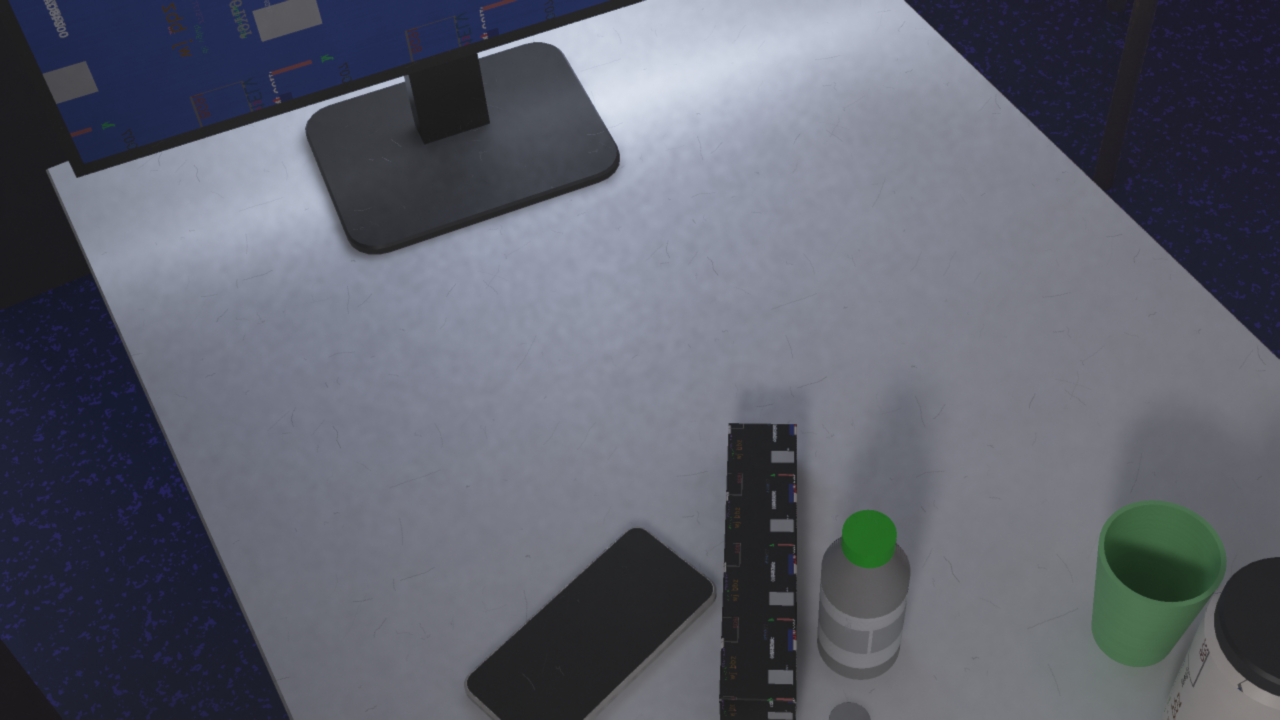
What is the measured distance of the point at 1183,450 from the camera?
3.462ft

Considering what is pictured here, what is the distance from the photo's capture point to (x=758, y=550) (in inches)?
38.64

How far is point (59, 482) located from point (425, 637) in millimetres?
1178

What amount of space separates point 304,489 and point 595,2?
0.425 m

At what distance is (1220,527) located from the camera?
3.339 feet

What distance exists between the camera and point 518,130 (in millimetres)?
1265

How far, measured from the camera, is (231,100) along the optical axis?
114.6cm

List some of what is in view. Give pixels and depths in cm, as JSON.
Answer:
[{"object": "box", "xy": [760, 575], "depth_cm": 97.0}, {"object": "bottle", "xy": [863, 597], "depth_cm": 89.6}]

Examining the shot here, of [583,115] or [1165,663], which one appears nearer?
[1165,663]

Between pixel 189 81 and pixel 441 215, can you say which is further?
pixel 441 215

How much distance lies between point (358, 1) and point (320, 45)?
0.043 metres

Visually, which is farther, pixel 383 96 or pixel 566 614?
pixel 383 96

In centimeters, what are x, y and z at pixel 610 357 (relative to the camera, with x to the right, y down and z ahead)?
(-2.1, -0.2, 113.1)

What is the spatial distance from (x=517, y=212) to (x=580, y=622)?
0.363 metres

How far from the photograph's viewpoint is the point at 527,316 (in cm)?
115.9

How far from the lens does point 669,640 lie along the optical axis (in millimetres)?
983

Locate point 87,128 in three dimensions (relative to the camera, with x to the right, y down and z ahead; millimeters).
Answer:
(-384, -161, 1117)

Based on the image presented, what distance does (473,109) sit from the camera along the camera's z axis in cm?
125.4
